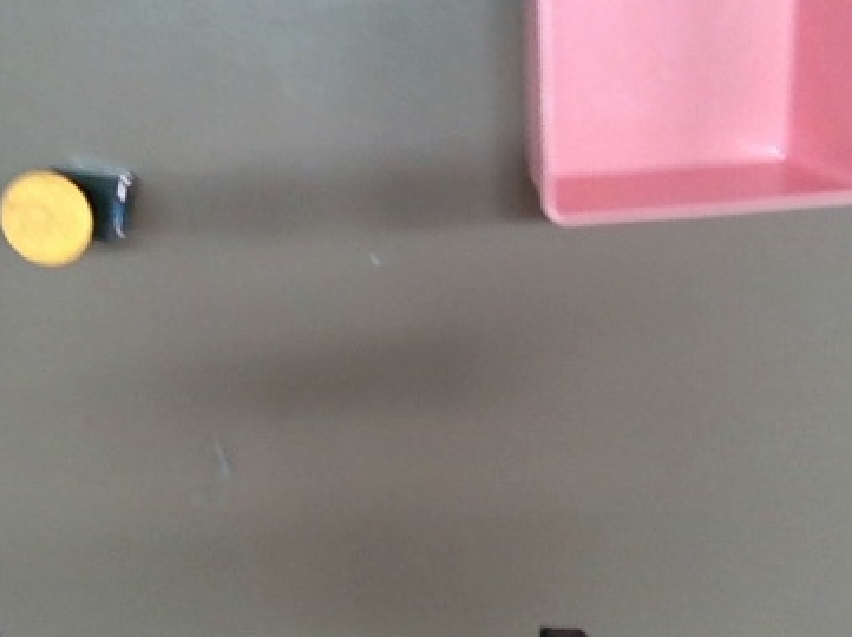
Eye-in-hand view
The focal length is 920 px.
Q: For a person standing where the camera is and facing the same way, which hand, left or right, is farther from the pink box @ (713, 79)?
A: Left
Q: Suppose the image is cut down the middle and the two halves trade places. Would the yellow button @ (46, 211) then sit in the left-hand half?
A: No
